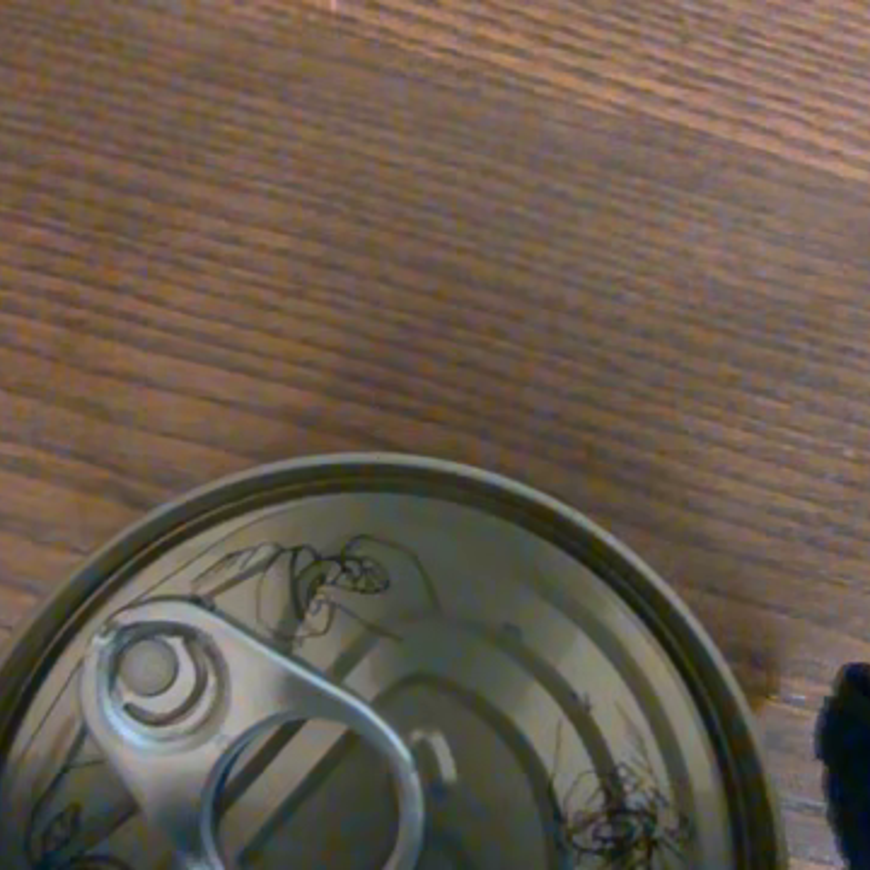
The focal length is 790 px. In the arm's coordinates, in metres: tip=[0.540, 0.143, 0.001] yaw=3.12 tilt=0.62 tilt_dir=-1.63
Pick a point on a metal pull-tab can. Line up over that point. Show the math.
Metal pull-tab can: pixel (407, 702)
Going straight down, the gripper lands at: (450, 713)
Offset right in the picture ≈ -0.004 m
Offset up in the picture ≈ 0.005 m
Picture right, in the arm's axes = (cos(yaw), sin(yaw)) = (cos(3.12), sin(3.12)) = (-1.000, 0.022)
Picture up, in the arm's axes = (-sin(yaw), cos(yaw)) = (-0.022, -1.000)
Move = offset right · picture right + offset up · picture up = -0.004 · (-1.000, 0.022) + 0.005 · (-0.022, -1.000) = (0.004, -0.005) m
Target = tip + move = (0.540, 0.143) + (0.004, -0.005) = (0.544, 0.138) m
Distance to move = √(0.004² + (-0.005)²) = 0.006 m
Lined up before moving (within 0.02 m)? 0.006 < 0.02, so yes
